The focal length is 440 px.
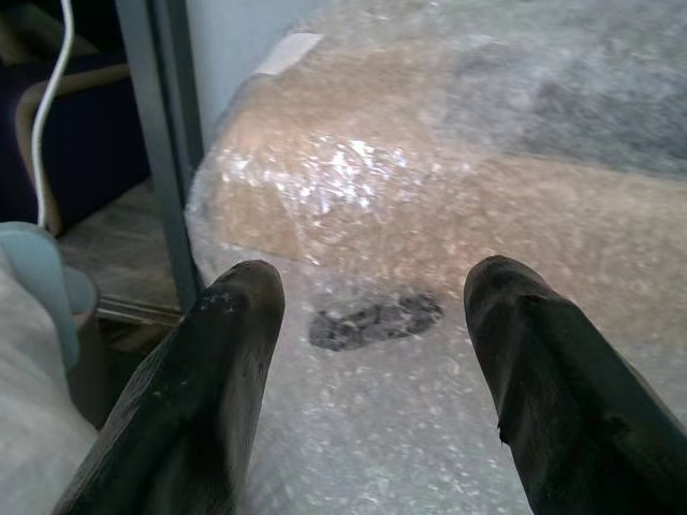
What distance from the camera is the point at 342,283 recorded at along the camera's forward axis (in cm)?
18.8

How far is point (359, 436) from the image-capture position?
0.21 metres

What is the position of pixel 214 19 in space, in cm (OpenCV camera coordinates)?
(-19.6, -34.2, 62.2)

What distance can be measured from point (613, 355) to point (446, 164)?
109mm

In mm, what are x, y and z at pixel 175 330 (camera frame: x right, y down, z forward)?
(-29, 12, 72)

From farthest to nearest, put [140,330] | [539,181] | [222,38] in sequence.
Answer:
1. [140,330]
2. [222,38]
3. [539,181]

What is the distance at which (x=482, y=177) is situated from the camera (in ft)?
0.52

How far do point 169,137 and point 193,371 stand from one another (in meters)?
0.76

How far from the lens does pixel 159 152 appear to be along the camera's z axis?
0.75 meters

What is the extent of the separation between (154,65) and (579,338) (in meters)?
0.76

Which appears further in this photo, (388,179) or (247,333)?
(388,179)

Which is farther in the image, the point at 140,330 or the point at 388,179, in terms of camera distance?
the point at 140,330

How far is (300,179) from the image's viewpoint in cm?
18.0

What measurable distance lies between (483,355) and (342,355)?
11.3 centimetres

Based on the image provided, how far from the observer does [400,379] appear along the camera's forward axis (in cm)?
19.2

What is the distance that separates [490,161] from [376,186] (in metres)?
0.04

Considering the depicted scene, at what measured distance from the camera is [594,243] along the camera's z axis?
158 millimetres

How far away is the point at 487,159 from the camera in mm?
161

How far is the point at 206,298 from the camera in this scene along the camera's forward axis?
0.257 feet

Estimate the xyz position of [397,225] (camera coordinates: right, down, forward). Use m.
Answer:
(0.019, -0.013, 0.175)

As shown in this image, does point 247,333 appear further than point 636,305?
No

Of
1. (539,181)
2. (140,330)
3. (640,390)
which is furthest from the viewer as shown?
(140,330)
